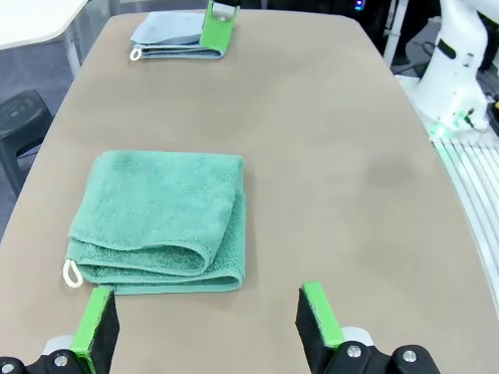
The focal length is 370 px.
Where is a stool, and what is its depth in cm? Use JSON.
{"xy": [19, 122], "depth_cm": 129.4}
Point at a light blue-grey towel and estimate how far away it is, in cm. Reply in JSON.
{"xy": [169, 33], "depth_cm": 66.1}
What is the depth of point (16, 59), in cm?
248.7
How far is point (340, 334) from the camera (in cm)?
10.6
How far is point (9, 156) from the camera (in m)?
1.309
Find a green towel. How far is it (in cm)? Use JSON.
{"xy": [160, 222], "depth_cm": 39.1}
